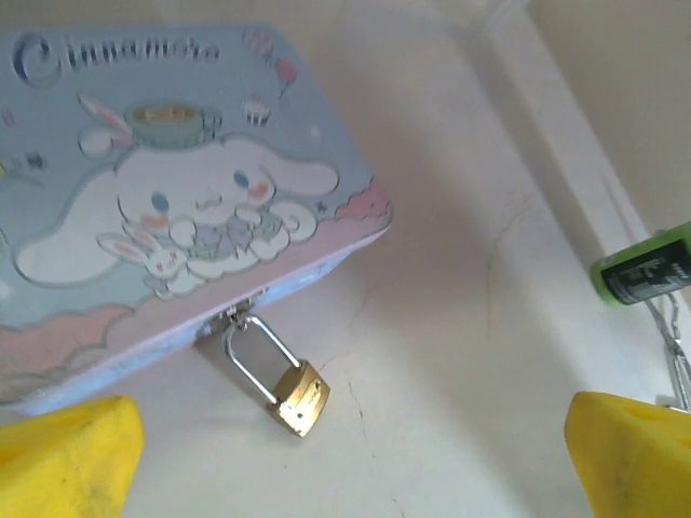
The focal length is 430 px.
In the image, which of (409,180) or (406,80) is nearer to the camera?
(409,180)

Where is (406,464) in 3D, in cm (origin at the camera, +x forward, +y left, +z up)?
(24.2, -3.4, -11.9)

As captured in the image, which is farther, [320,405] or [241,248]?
[320,405]

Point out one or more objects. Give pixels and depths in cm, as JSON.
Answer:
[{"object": "table", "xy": [454, 324], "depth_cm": 30.0}, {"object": "tin", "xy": [162, 205], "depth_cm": 15.9}, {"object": "padlock", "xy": [297, 395], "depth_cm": 20.8}]

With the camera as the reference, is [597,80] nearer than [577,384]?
No

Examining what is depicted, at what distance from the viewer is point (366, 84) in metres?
0.36

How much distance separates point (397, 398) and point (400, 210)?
136mm

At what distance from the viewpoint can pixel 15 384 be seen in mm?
117

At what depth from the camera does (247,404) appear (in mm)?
215

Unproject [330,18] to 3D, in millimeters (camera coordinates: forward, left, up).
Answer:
(376, 14, 212)

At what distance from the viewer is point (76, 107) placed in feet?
0.52

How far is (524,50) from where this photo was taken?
54.1 centimetres

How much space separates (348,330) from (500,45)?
1.439 ft

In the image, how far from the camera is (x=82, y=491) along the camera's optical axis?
75 mm

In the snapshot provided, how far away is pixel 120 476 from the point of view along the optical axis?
0.09m

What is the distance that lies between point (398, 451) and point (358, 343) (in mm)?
65

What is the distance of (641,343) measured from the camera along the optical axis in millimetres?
399

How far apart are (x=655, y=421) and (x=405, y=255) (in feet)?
0.77
